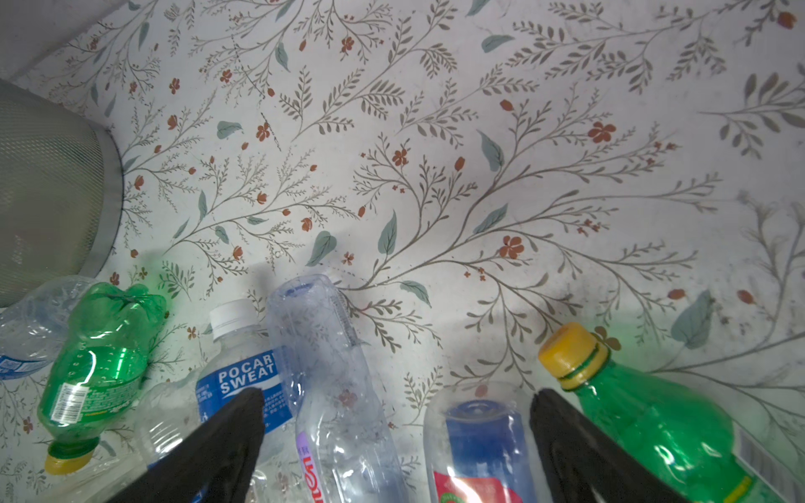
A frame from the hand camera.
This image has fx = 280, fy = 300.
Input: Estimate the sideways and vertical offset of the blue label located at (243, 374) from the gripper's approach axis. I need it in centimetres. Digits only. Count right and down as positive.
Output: [-10.4, 6.6]
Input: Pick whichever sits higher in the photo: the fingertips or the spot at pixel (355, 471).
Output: the fingertips
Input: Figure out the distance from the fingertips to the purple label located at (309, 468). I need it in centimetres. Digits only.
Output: 12.1
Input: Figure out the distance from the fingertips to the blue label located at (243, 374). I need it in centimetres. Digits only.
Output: 14.0
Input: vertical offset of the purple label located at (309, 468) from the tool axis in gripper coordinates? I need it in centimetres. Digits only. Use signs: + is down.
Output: 10.2
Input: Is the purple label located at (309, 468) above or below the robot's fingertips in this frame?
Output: below
